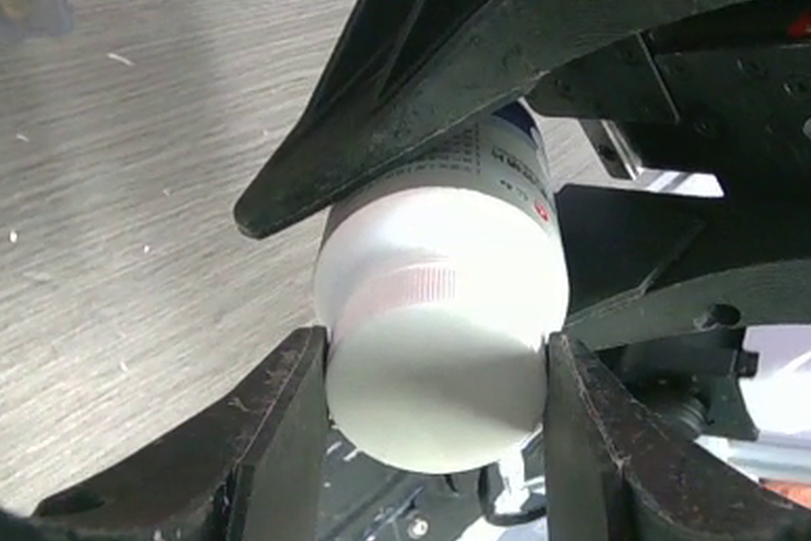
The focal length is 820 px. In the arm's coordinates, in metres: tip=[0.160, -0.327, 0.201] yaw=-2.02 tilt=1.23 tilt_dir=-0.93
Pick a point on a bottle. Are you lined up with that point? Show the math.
Bottle: pixel (443, 288)
Where the gripper would land if it went straight down: (428, 353)
Gap right in the picture: about -0.011 m
Gap up in the picture: about 0.011 m
Picture right, in the arm's axes = (cos(yaw), sin(yaw)) = (cos(-2.02), sin(-2.02)) = (-0.434, -0.901)
Picture up, in the arm's axes = (-sin(yaw), cos(yaw)) = (0.901, -0.434)
Move = gap right * picture right + gap up * picture up = -0.011 * (-0.434, -0.901) + 0.011 * (0.901, -0.434) = (0.015, 0.005) m
Target = tip + move = (0.160, -0.327) + (0.015, 0.005) = (0.175, -0.322) m
Distance to move = sqrt(0.015^2 + 0.005^2) = 0.016 m
Lined up (within 0.02 m)? 0.016 < 0.02, so yes
